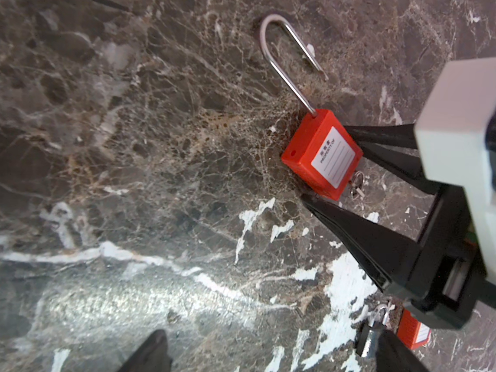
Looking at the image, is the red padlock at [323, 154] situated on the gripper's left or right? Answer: Right
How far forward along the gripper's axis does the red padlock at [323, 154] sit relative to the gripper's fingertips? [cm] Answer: About 10.8 centimetres
